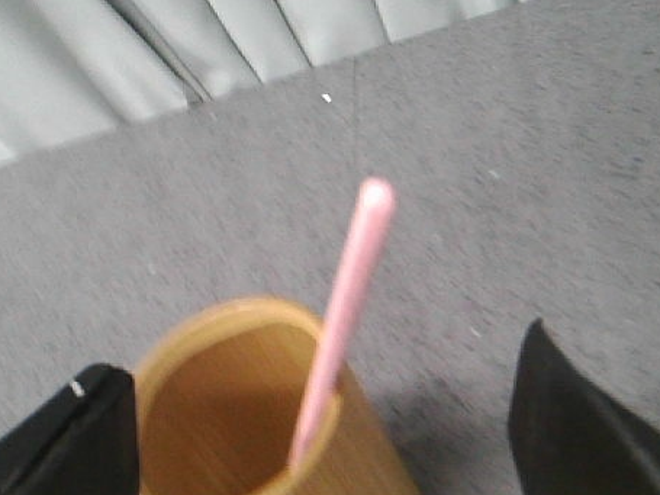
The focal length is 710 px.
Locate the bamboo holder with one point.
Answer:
(282, 463)

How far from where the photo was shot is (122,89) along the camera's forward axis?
65.0 centimetres

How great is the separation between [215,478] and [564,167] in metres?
0.28

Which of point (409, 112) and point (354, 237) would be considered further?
point (409, 112)

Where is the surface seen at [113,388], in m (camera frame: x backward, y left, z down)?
(-0.104, 0.031, 0.020)

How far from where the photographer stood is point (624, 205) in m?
0.41

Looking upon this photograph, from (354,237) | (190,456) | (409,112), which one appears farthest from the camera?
(409,112)

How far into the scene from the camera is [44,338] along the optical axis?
0.50 metres

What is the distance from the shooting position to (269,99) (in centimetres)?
61.2

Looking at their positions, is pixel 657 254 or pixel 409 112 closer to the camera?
pixel 657 254

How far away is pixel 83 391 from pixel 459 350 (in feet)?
0.97

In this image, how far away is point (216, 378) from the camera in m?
0.28

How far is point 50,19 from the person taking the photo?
1.966 feet

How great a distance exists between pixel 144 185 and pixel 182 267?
122 millimetres

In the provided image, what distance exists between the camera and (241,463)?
292mm

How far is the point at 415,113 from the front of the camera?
52.7cm

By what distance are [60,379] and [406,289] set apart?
0.23 m

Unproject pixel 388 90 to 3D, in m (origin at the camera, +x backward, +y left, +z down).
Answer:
(-0.559, -0.046, -0.123)
